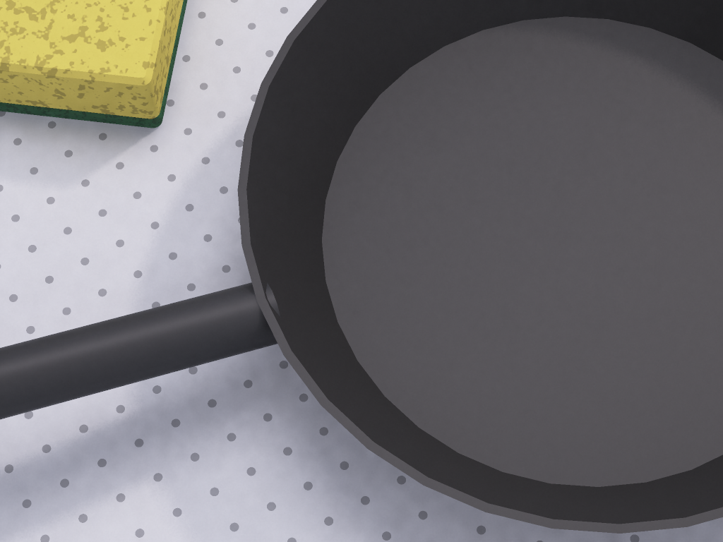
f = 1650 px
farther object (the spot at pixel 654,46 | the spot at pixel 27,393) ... spot at pixel 654,46
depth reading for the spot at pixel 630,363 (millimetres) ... 573
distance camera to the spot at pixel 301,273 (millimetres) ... 572
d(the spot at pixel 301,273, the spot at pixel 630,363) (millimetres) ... 118
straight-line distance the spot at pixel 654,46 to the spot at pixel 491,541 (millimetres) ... 202
